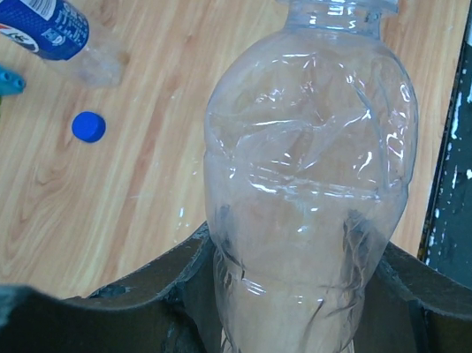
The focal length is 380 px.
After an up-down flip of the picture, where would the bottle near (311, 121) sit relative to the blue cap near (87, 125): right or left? right
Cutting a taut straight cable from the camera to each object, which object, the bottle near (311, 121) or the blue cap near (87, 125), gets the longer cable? the blue cap
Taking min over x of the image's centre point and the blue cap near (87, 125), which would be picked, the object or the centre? the object
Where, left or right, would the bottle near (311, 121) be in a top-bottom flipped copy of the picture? right
